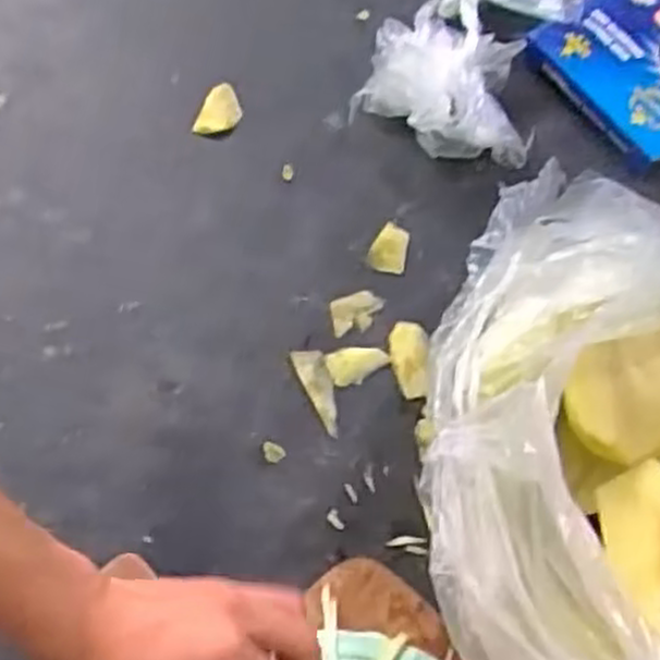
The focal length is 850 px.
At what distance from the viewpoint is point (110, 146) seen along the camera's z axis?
2.220 feet

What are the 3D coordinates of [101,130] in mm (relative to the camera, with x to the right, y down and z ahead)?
(-185, -162, 685)

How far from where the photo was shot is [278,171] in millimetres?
679

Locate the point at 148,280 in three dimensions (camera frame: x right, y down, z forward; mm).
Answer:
(-132, -36, 620)

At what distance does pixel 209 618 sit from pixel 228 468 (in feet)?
0.564

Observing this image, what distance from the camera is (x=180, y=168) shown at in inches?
26.41

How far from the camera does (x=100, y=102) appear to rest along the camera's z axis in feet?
2.295

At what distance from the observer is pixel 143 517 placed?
1.823 ft

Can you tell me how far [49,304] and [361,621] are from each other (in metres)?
0.306

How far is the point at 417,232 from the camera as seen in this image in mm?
655

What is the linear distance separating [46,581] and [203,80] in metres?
0.470

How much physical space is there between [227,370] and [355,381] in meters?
0.091

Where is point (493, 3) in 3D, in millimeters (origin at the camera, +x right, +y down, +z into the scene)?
(143, -284, 737)

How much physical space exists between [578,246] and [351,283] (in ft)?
0.609

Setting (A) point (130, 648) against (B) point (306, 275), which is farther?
(B) point (306, 275)

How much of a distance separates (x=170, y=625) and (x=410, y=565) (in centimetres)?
19.6

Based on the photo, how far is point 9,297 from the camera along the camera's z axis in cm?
60.5

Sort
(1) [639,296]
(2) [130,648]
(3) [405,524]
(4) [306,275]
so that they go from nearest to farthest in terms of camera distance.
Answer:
(2) [130,648], (1) [639,296], (3) [405,524], (4) [306,275]

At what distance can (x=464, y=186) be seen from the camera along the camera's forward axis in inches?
26.41

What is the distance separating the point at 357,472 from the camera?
0.577 meters

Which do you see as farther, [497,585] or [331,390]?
[331,390]

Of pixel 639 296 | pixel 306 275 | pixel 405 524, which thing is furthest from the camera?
pixel 306 275

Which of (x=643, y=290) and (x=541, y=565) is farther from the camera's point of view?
(x=643, y=290)
